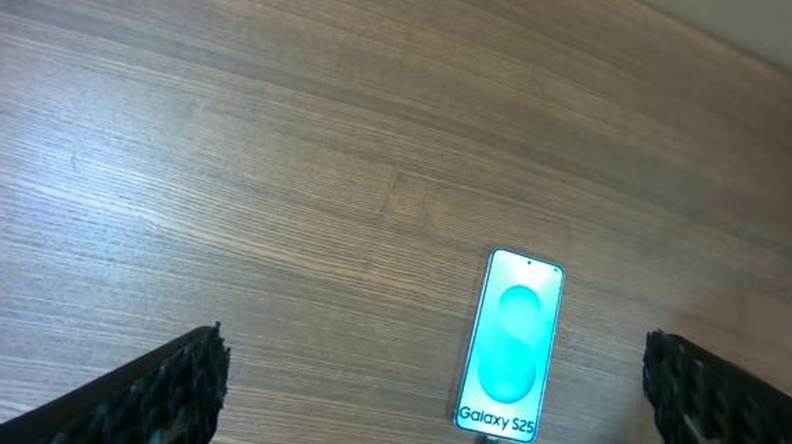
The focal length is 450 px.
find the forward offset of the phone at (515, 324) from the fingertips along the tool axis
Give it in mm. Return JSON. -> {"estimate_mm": 220}
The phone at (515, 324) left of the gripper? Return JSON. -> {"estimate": false}
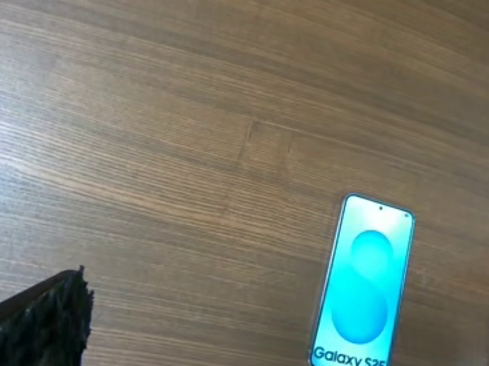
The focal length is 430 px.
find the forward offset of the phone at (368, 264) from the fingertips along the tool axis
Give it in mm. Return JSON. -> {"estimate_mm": 222}
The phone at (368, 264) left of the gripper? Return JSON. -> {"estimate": false}
